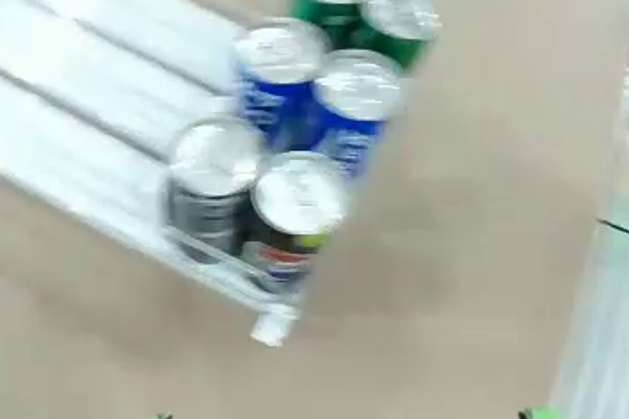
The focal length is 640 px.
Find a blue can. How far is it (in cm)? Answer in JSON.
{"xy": [281, 52], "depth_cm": 36.8}
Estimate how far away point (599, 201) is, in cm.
57.2
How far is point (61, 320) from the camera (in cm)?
41.1
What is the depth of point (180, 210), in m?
0.370
